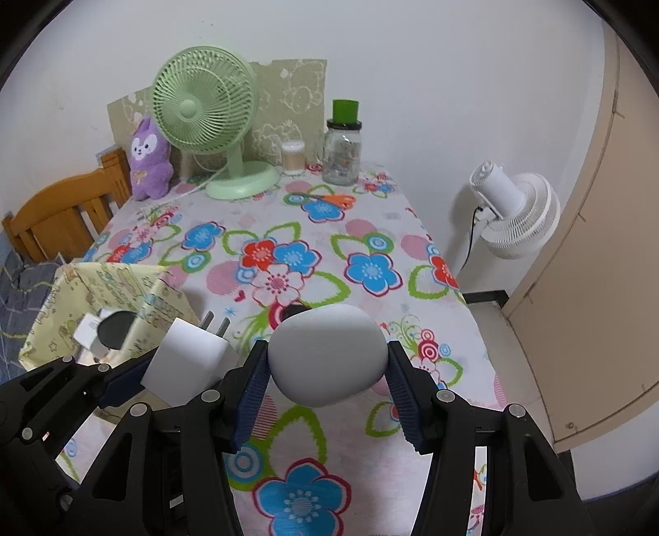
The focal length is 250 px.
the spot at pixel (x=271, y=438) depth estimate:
8 inches
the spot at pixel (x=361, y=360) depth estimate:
4 inches
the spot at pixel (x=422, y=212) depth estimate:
30 inches
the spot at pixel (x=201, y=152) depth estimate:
16 inches
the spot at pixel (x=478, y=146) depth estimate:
23 inches
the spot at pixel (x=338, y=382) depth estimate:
4 inches
